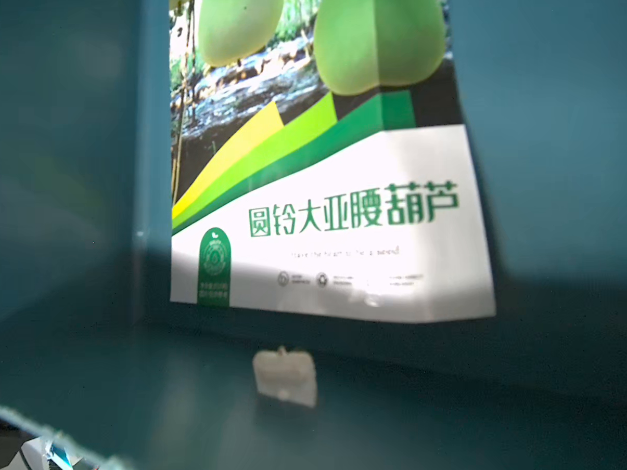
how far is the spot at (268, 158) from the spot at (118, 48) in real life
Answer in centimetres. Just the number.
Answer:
8.1
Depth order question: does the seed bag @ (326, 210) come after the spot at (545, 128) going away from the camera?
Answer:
yep
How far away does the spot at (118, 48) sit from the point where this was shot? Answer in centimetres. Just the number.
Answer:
12.9
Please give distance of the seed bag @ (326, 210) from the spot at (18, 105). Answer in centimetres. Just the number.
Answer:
10.6
